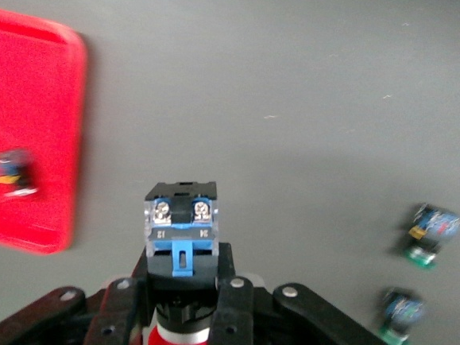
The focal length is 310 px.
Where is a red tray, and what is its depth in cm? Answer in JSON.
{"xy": [23, 75], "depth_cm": 41.8}
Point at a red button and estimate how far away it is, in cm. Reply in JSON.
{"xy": [182, 230], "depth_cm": 12.0}
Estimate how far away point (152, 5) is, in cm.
37.7
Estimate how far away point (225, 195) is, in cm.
43.2
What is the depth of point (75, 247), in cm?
48.4
